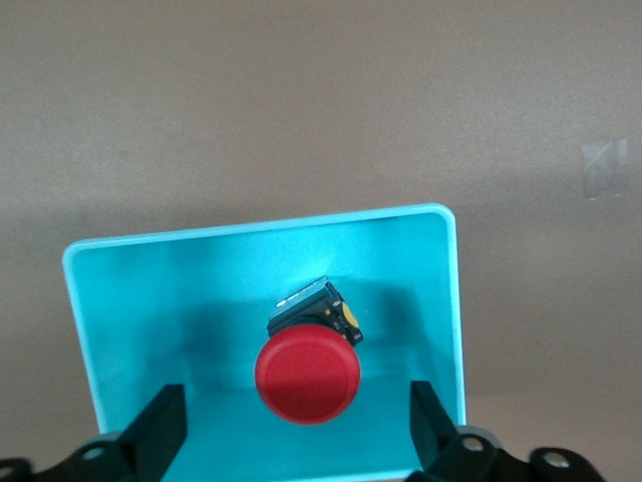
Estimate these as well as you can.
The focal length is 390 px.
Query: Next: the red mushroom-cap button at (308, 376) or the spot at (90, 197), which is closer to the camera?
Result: the red mushroom-cap button at (308, 376)
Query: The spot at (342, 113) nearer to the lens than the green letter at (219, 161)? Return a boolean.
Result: not in view
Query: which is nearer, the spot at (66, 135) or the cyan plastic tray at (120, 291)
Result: the cyan plastic tray at (120, 291)
